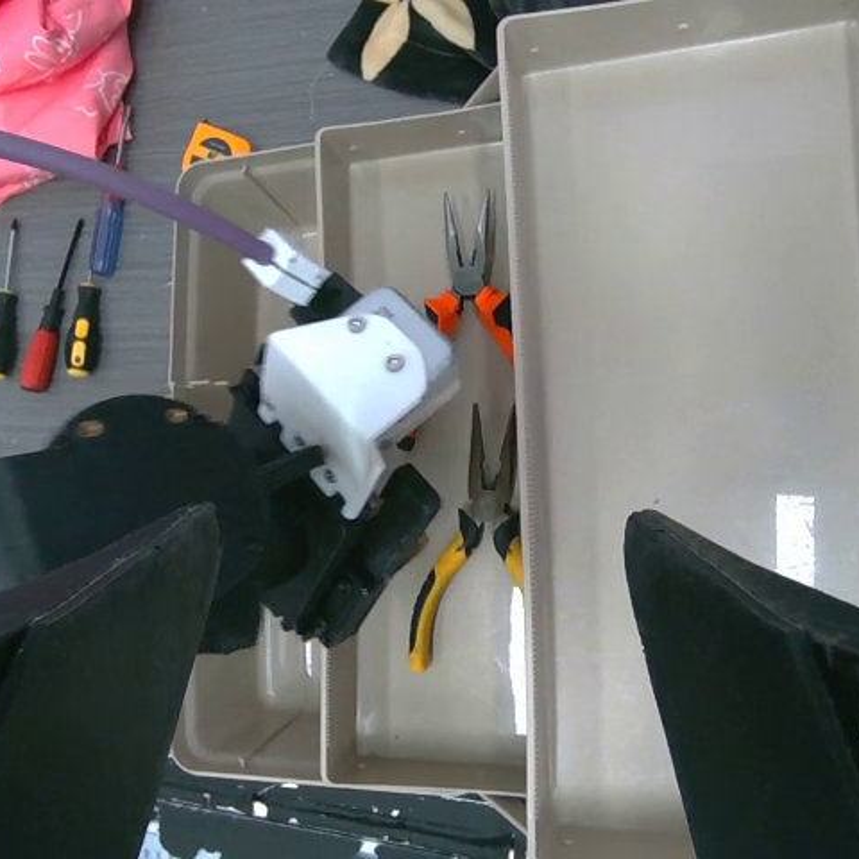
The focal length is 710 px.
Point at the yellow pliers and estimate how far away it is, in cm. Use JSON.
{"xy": [487, 505], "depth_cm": 40.5}
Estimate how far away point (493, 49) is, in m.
0.548
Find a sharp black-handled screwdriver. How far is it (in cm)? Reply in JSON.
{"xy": [83, 344], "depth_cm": 62.3}
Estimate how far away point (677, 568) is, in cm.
11.8
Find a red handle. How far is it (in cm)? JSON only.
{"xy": [47, 340], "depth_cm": 64.0}
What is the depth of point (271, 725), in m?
0.524
